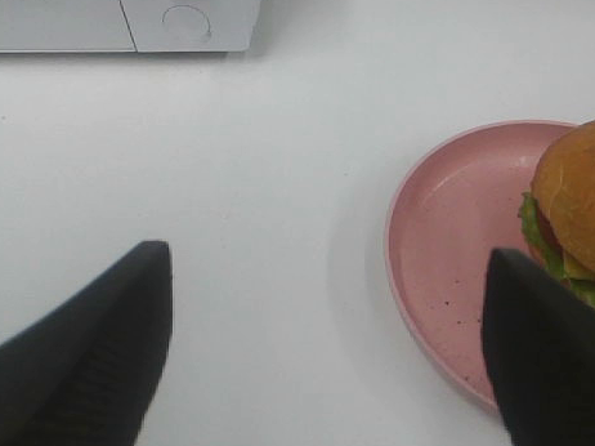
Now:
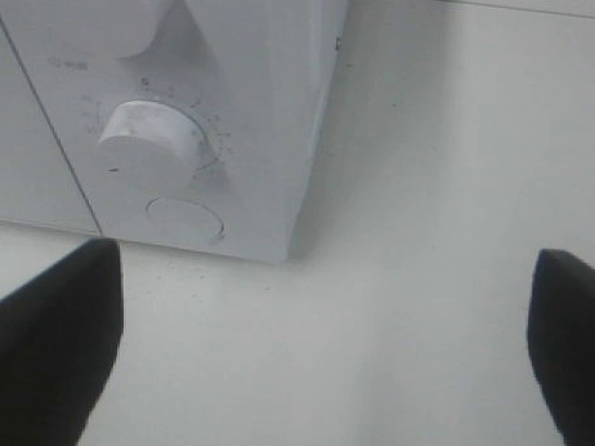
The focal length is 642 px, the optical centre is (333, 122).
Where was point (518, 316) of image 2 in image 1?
[394, 66]
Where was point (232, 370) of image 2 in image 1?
[227, 107]
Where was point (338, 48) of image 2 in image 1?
out of view
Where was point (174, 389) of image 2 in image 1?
[194, 118]
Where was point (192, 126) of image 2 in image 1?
out of view
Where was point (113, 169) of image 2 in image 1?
out of view
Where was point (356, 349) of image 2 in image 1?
[299, 91]
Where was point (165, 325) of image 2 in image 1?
[183, 93]
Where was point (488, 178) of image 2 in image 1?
[374, 6]
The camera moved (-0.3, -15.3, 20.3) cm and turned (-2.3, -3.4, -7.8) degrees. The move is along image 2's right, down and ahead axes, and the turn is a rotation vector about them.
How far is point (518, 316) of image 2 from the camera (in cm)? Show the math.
In image 1: (394, 66)
Lens distortion: small
Without the rotation = (394, 66) rotated by (2.3, 3.4, 7.8) degrees = (442, 51)
Parallax in y = 51 − 316 = -265 px
Pixels from centre = 51 − 122 = -71 px
Depth = (focal length × move down − pixels from centre × move ahead) / parallax = (642 × (-15.3) − (-71) × 20.3) / (-265) = (-9822.6 − (-1441.3)) / (-265) = -8381.3 / (-265) = 31.6 cm
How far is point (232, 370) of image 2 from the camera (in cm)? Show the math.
In image 1: (227, 107)
Lens distortion: small
Without the rotation = (227, 107) rotated by (2.3, 3.4, 7.8) degrees = (270, 70)
Parallax in y = 70 − 370 = -300 px
Pixels from centre = 70 − 122 = -52 px
Depth = (focal length × move down − pixels from centre × move ahead) / parallax = (642 × (-15.3) − (-52) × 20.3) / (-300) = (-9822.6 − (-1055.6)) / (-300) = -8767 / (-300) = 29.2 cm
